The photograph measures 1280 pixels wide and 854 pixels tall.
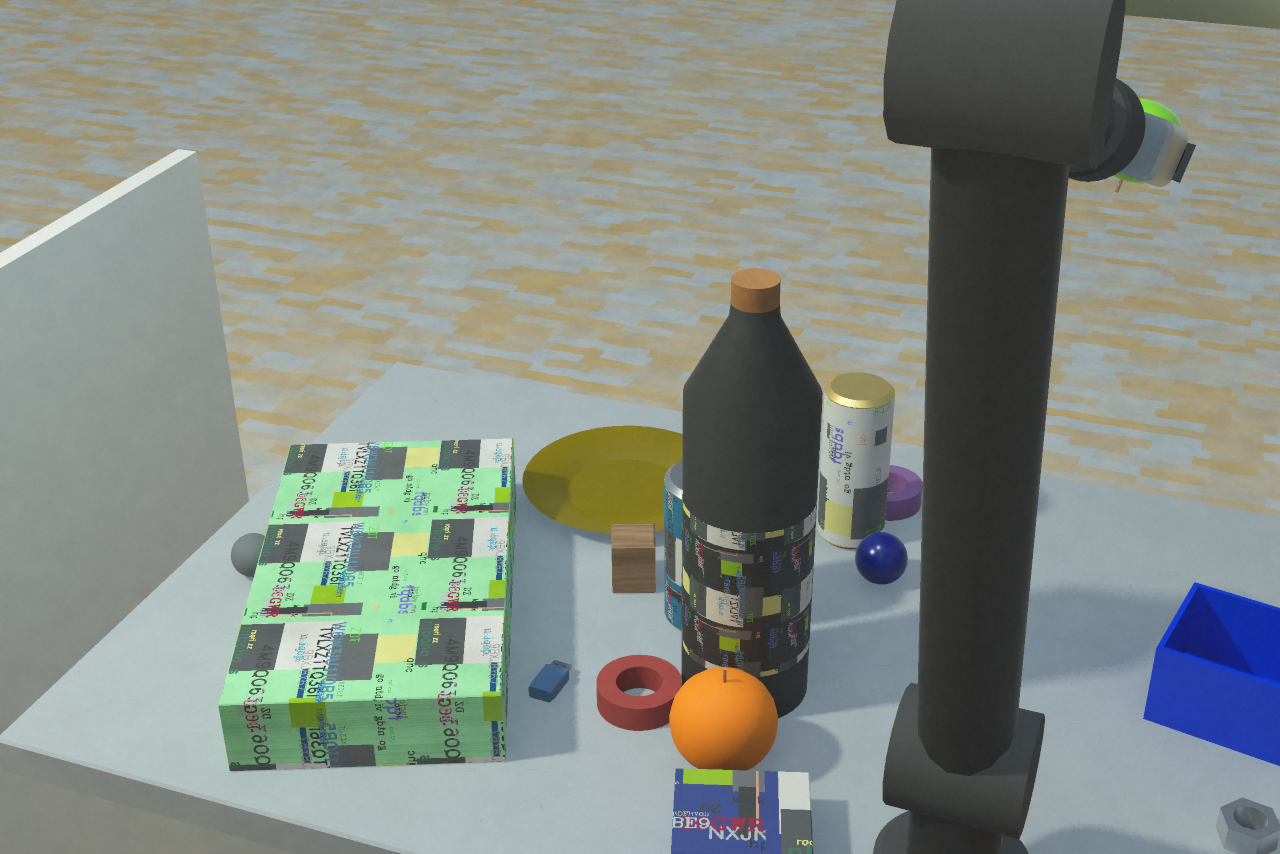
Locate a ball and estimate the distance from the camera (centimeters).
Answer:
[247, 553], 125.1 centimeters

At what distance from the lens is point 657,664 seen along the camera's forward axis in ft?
3.753

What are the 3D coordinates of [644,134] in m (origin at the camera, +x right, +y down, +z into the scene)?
(0.012, -0.762, 4.300)

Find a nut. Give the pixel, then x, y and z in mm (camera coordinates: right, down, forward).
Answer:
[1250,819], at (379, 244, 1024)

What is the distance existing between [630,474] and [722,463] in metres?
0.375

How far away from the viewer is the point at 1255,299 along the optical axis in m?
3.417

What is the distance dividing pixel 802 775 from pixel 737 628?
4.13 inches

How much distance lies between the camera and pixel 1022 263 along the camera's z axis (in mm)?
654

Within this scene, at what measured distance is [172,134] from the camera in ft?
14.206

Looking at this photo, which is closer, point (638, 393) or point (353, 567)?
point (353, 567)

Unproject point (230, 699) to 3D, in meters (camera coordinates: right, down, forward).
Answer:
(-0.262, 0.175, 1.057)

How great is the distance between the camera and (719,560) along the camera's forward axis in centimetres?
105.7

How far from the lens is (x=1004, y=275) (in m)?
0.657

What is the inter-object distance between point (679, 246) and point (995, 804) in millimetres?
2855

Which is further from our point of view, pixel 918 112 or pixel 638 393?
pixel 638 393

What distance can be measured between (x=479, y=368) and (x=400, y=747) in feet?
7.010

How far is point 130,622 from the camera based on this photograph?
1223 millimetres

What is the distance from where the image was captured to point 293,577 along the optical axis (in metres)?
1.173

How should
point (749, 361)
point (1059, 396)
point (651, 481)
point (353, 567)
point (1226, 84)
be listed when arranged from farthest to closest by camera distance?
point (1226, 84) → point (1059, 396) → point (651, 481) → point (353, 567) → point (749, 361)
